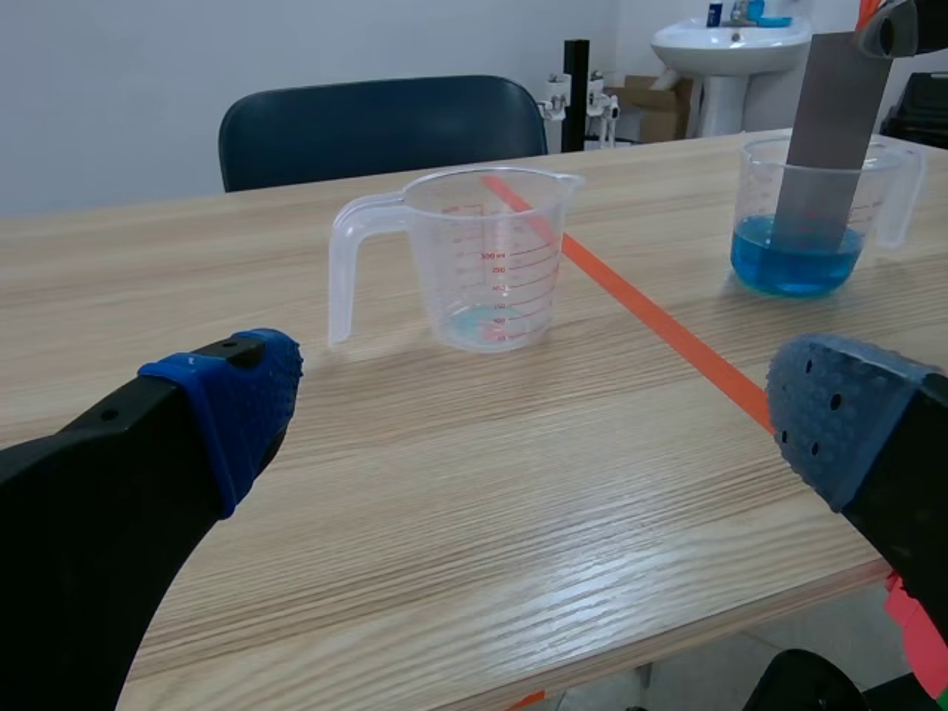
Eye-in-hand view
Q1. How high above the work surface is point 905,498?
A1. Its height is 11.8 cm.

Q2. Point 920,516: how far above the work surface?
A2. Its height is 11.7 cm.

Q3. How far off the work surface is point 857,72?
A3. Its height is 13.3 cm.

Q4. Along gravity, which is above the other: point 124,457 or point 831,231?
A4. It's point 124,457.

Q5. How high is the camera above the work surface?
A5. It's 17.9 cm up.

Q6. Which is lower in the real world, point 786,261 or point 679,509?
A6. It's point 679,509.

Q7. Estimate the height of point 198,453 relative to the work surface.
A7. It's 12.1 cm up.

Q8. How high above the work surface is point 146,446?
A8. It's 13.0 cm up.

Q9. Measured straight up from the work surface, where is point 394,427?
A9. Its height is 0.0 cm.

